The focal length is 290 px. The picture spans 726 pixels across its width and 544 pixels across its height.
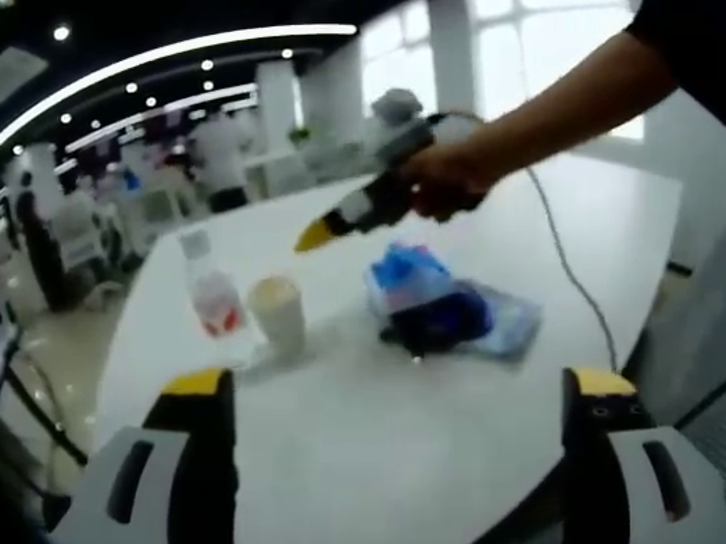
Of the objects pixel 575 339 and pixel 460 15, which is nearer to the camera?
pixel 575 339

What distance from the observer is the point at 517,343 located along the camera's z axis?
282mm

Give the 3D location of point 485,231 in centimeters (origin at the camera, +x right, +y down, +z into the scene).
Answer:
(26.8, -8.9, 60.8)

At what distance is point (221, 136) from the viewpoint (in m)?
2.27

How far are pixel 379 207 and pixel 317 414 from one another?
21.8 cm

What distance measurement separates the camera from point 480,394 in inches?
10.18

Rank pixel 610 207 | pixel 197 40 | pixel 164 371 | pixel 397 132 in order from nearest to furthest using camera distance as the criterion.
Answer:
pixel 397 132 < pixel 164 371 < pixel 610 207 < pixel 197 40

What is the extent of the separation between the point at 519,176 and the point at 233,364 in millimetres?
1201

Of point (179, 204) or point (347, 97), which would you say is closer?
point (179, 204)

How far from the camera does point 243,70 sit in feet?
15.65

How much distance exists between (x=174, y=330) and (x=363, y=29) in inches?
203.32

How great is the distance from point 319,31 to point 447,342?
4914 millimetres

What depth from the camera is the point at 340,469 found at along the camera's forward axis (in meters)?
0.21

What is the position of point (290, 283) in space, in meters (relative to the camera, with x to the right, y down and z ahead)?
(-0.088, 0.015, 0.352)

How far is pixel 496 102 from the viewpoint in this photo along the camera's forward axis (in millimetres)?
2399

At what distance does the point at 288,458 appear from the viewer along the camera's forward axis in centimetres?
22.6

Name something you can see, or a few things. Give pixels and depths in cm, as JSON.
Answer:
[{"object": "blue packets", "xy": [442, 306], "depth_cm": 34.0}]

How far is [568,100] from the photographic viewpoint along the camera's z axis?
176 mm
